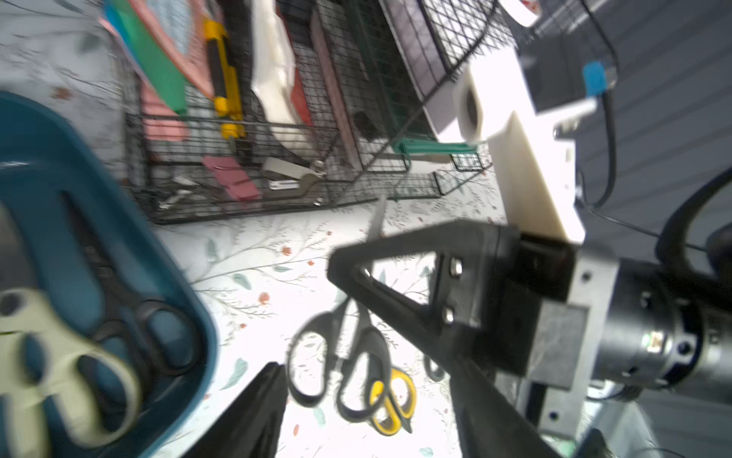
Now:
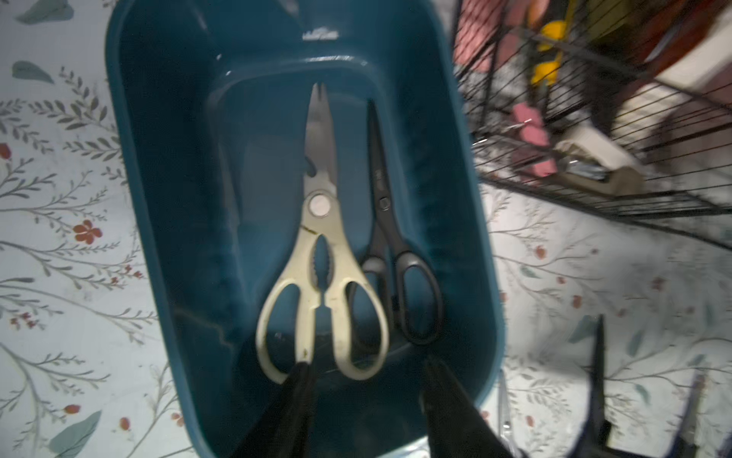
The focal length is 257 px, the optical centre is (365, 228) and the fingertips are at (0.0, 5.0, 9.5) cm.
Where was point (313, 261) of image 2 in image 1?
[23, 358]
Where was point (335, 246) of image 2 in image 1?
[44, 334]
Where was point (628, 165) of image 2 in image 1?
[307, 172]
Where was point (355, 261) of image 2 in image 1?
[79, 336]
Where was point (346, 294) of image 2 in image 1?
[78, 369]
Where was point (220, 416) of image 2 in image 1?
out of view
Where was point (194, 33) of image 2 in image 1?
out of view
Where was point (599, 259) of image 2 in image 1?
[334, 237]
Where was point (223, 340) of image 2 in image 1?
out of view
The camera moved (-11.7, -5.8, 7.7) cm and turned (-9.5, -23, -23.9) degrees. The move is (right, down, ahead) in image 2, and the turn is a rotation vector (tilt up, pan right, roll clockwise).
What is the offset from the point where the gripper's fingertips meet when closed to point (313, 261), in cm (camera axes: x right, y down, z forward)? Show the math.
Same point in image 1: (23, 358)
Lens distortion: small
Corrected for the turn = (23, 358) rotated by (9.5, 23, 23.9) degrees = (212, 196)
Disparity in x = 212 - 313 = -101 px
Pixels from centre = 212 - 365 = -153 px
Depth = (focal length · move right - pixels from centre · move ahead) / disparity = (257 · (-11.7) - (-153) · 7.7) / (-101) = (-3006.9 - (-1178.1)) / (-101) = -1828.8 / (-101) = 18.1 cm
Right of the camera = (x - centre x) · depth / focal length = (313 - 365) · 18.1 / 257 = -3.7 cm
Down from the camera = (y - centre y) · depth / focal length = (261 - 228) · 18.1 / 257 = 2.3 cm
From the fingertips = (right, down, depth) - fingertips = (-3.7, 2.3, 18.1) - (0.0, 5.0, 9.5) = (-3.7, -2.7, 8.6) cm
If I closed now, would that point be between the fingertips? no
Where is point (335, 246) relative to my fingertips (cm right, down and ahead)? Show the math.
Same point in image 1: (44, 334)
Lens distortion: small
Corrected for the turn = (44, 334) rotated by (9.5, 23, 23.9) degrees = (225, 186)
Disparity in x = 225 - 335 = -110 px
Pixels from centre = 225 - 365 = -140 px
Depth = (focal length · move right - pixels from centre · move ahead) / disparity = (257 · (-11.7) - (-140) · 7.7) / (-110) = (-3006.9 - (-1078)) / (-110) = -1928.9 / (-110) = 17.5 cm
Right of the camera = (x - centre x) · depth / focal length = (335 - 365) · 17.5 / 257 = -2.0 cm
Down from the camera = (y - centre y) · depth / focal length = (246 - 228) · 17.5 / 257 = 1.2 cm
From the fingertips = (right, down, depth) - fingertips = (-2.0, 1.2, 17.5) - (0.0, 5.0, 9.5) = (-2.0, -3.8, 8.0) cm
If I closed now, would that point be between the fingertips? no
